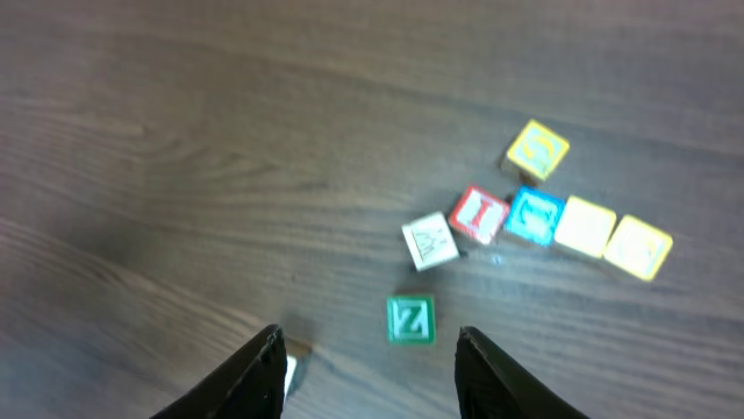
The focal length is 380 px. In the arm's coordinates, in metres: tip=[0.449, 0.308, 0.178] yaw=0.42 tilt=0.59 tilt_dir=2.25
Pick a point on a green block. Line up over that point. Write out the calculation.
Green block: pixel (409, 307)
Spot straight below the gripper: (409, 294)
Gap right in the picture ≈ -0.001 m
Gap up in the picture ≈ -0.009 m
Picture right, in the arm's axes = (cos(yaw), sin(yaw)) = (cos(0.42), sin(0.42)) = (0.913, 0.408)
Picture up, in the arm's axes = (-sin(yaw), cos(yaw)) = (-0.408, 0.913)
Move = gap right * picture right + gap up * picture up = -0.001 * (0.913, 0.408) + (-0.009) * (-0.408, 0.913) = (0.003, -0.009) m
Goal = tip + move = (0.449, 0.308) + (0.003, -0.009) = (0.452, 0.299) m
Length of the move = sqrt(0.003^2 + (-0.009)^2) = 0.009 m
Lined up already (within 0.02 m)? 0.009 < 0.02, so yes
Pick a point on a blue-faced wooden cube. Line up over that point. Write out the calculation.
Blue-faced wooden cube: pixel (536, 211)
Spot straight below the gripper: (409, 294)
Gap right in the picture ≈ 0.079 m
Gap up in the picture ≈ 0.052 m
Picture right, in the arm's axes = (cos(yaw), sin(yaw)) = (cos(0.42), sin(0.42)) = (0.913, 0.408)
Picture up, in the arm's axes = (-sin(yaw), cos(yaw)) = (-0.408, 0.913)
Move = gap right * picture right + gap up * picture up = 0.079 * (0.913, 0.408) + 0.052 * (-0.408, 0.913) = (0.051, 0.080) m
Goal = tip + move = (0.449, 0.308) + (0.051, 0.080) = (0.500, 0.388) m
Length of the move = sqrt(0.051^2 + 0.080^2) = 0.095 m
Lined up already (within 0.02 m)? 0.095 >= 0.02, so no
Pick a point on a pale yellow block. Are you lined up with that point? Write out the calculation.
Pale yellow block: pixel (639, 246)
Spot straight below the gripper: (409, 294)
Gap right in the picture ≈ 0.136 m
Gap up in the picture ≈ 0.030 m
Picture right, in the arm's axes = (cos(yaw), sin(yaw)) = (cos(0.42), sin(0.42)) = (0.913, 0.408)
Picture up, in the arm's axes = (-sin(yaw), cos(yaw)) = (-0.408, 0.913)
Move = gap right * picture right + gap up * picture up = 0.136 * (0.913, 0.408) + 0.030 * (-0.408, 0.913) = (0.112, 0.083) m
Goal = tip + move = (0.449, 0.308) + (0.112, 0.083) = (0.561, 0.391) m
Length of the move = sqrt(0.112^2 + 0.083^2) = 0.139 m
Lined up (within 0.02 m)? 0.139 >= 0.02, so no
